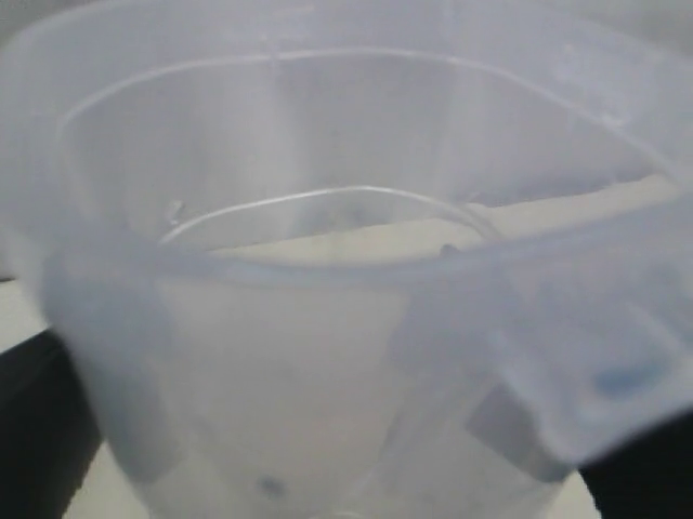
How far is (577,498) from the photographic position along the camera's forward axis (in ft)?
0.66

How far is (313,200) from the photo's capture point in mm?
332

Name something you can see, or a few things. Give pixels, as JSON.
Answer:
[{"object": "container", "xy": [326, 358]}]

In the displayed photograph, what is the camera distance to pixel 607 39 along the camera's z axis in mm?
319

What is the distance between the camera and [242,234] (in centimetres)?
32.3
